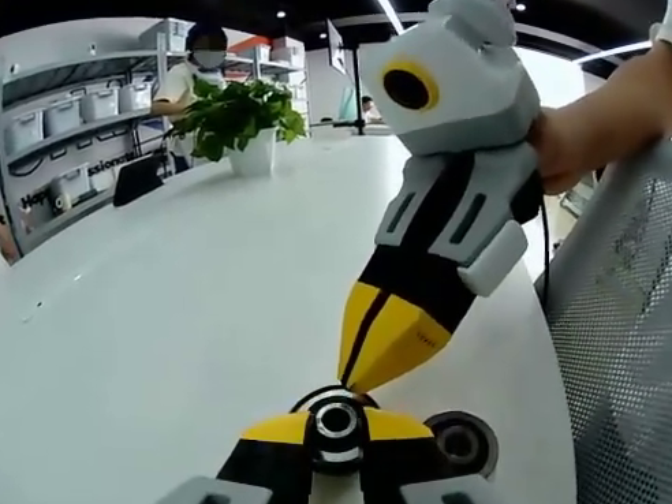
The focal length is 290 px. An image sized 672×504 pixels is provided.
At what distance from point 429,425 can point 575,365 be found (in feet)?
0.452

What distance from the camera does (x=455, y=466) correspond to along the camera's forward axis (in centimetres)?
8.7

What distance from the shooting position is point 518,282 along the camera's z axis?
0.772ft

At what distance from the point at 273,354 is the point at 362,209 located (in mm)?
291

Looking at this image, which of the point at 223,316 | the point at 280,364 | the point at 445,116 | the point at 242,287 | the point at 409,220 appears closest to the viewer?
the point at 445,116

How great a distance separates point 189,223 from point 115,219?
1.176ft

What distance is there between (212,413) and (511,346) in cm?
20.1

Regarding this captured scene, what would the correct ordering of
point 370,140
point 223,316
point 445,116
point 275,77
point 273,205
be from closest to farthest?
1. point 445,116
2. point 223,316
3. point 273,205
4. point 370,140
5. point 275,77

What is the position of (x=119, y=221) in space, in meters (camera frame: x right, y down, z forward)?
(-0.528, -0.088, 0.559)

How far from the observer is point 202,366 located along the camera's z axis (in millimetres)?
173

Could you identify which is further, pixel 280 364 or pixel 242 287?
pixel 242 287

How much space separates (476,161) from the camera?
0.393ft

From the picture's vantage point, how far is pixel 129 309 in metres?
0.237

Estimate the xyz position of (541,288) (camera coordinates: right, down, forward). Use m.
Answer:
(0.194, 0.030, 0.222)

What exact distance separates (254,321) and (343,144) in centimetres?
121.7

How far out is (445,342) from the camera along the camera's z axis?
10.8 centimetres

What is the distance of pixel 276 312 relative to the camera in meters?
0.224

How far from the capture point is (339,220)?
1.295ft

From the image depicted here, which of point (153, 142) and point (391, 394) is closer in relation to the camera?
point (391, 394)

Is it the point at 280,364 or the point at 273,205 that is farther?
the point at 273,205

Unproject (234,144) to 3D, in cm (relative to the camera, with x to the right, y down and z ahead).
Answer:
(-27.3, -29.4, 70.7)

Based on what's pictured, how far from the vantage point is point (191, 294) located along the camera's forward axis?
0.838ft

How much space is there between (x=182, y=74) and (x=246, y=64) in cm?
250.9
